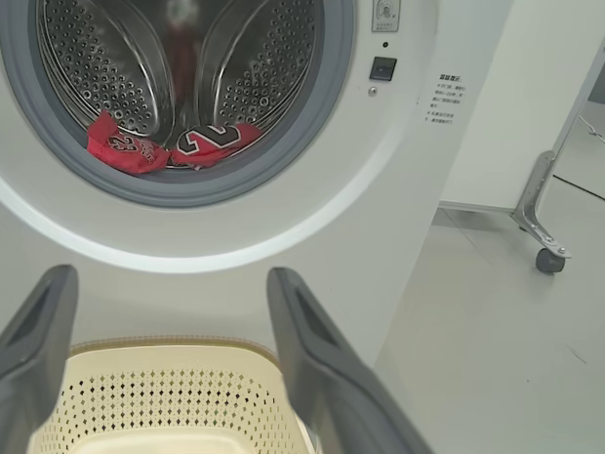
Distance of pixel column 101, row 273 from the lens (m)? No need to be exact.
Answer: Roughly 0.50 m from the viewpoint.
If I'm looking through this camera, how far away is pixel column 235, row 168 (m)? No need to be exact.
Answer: Looks like 0.49 m.
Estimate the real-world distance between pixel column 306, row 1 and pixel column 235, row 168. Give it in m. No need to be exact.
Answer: Somewhere around 0.17 m.
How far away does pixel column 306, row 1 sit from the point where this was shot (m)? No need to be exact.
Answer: 0.48 m.
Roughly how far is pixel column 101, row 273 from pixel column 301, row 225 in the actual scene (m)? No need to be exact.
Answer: Best guess: 0.23 m.
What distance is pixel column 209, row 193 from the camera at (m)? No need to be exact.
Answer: 0.50 m, roughly.
